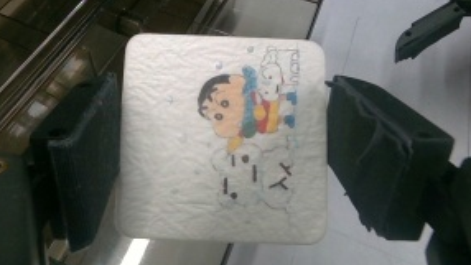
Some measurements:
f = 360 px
The small white square pack near (224, 172) is approximately 5.3 centimetres in width.
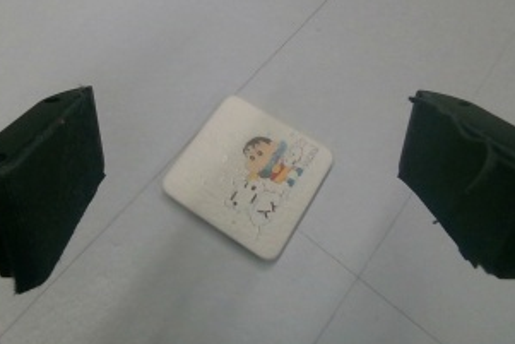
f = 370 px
The small square card near (248, 172) is approximately 5.7 centimetres in width.
